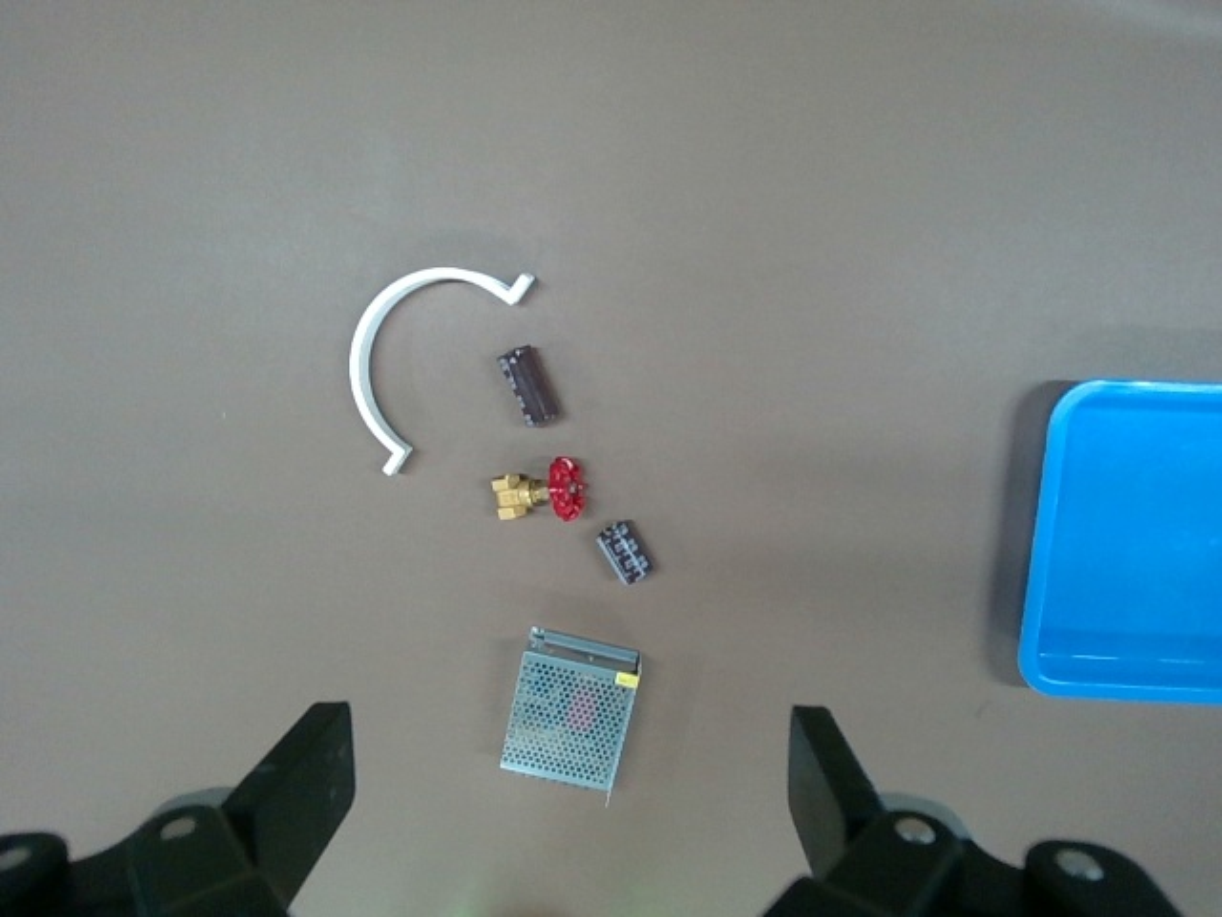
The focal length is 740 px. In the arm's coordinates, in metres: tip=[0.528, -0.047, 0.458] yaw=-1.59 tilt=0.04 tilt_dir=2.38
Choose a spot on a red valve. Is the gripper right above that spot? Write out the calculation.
Red valve: pixel (566, 486)
Spot straight below the gripper: (620, 476)
Offset right in the picture ~ -0.042 m
Offset up in the picture ~ -0.002 m
Picture right, in the arm's axes = (cos(yaw), sin(yaw)) = (cos(-1.59), sin(-1.59)) = (-0.019, -1.000)
Picture up, in the arm's axes = (-sin(yaw), cos(yaw)) = (1.000, -0.019)
Move = offset right * picture right + offset up * picture up = -0.042 * (-0.019, -1.000) + (-0.002) * (1.000, -0.019) = (-0.001, 0.042) m
New position = tip + move = (0.528, -0.047) + (-0.001, 0.042) = (0.527, -0.005) m
Length of the move = sqrt((-0.001)**2 + 0.042**2) = 0.042 m
Lined up (within 0.02 m)? 0.042 >= 0.02, so no
